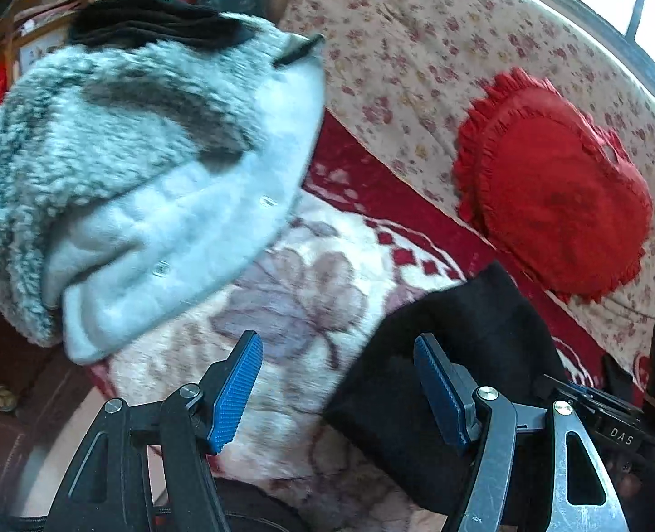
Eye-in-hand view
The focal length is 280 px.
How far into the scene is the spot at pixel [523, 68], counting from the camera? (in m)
0.342m.
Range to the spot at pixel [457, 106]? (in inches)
16.5in.
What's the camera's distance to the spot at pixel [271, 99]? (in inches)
11.2in.
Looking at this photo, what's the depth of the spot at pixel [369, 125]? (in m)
0.480m.
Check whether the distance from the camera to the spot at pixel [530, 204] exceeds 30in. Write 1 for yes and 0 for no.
0
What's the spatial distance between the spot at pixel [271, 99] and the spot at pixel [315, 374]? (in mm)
296mm.
